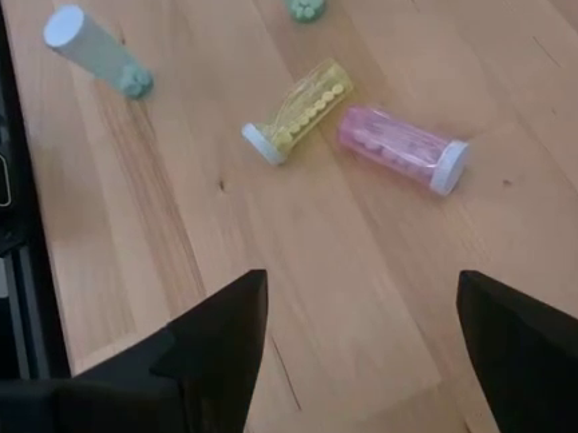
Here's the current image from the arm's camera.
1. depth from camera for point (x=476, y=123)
21.4 centimeters
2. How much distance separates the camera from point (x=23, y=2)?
37.0 centimeters
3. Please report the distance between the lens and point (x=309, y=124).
24.2 centimeters
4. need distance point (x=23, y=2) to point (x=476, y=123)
37.0 centimeters
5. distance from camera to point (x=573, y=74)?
20.4 centimeters
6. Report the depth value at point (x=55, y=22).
24.9 centimeters
